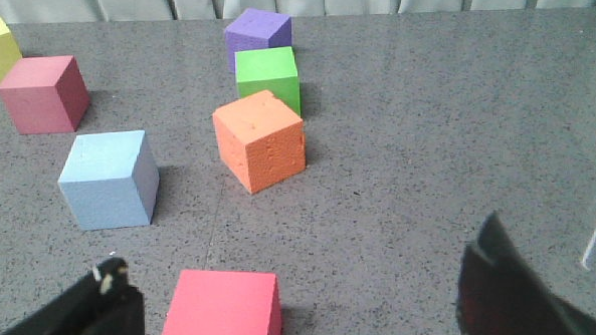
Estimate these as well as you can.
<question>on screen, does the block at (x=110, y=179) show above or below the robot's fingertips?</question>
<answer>The block at (x=110, y=179) appears above the robot's fingertips in the photo.</answer>
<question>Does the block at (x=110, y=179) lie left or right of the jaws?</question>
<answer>From what I can see, left.</answer>
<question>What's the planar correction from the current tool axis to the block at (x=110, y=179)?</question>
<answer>Shift 145 millimeters to the left and 85 millimeters down.</answer>
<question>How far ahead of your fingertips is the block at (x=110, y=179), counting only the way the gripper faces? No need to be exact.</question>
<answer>The block at (x=110, y=179): 264 millimeters.</answer>
